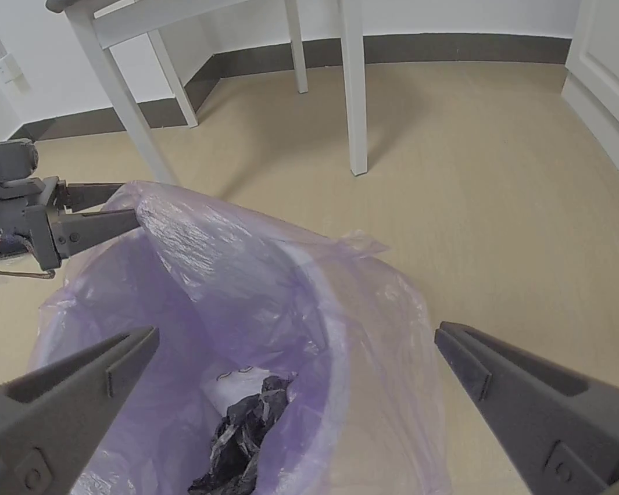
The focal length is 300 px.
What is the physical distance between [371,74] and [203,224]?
31.34 inches

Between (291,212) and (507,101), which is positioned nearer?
(291,212)

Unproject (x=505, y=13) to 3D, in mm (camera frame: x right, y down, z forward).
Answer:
(596, -643, 619)

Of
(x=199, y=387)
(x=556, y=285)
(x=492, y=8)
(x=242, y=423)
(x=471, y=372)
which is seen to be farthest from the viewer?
(x=492, y=8)

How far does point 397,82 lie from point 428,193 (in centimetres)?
41.8

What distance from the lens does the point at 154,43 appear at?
1.757 feet

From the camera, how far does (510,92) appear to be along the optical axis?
65.9cm

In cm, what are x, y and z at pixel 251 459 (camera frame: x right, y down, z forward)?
(-4.3, 17.0, 21.9)

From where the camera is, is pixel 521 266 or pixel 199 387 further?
pixel 521 266

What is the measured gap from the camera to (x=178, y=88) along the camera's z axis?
2.124ft

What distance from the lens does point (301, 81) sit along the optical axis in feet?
2.428

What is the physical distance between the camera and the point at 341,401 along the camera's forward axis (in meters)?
0.156

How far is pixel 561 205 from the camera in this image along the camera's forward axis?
459 millimetres

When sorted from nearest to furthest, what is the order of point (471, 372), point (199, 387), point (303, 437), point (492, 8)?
point (471, 372)
point (303, 437)
point (199, 387)
point (492, 8)

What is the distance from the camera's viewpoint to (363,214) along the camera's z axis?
51.8 cm

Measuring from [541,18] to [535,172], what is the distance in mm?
582

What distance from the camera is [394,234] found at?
487 millimetres

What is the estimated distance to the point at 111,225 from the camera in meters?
0.195

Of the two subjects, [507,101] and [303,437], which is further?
[507,101]

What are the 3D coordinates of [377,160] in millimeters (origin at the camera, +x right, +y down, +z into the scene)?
(139, -172, 584)

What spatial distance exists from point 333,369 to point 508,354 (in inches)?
4.19

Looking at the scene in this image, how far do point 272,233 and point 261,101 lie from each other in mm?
693

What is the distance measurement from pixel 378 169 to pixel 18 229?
1.818 feet
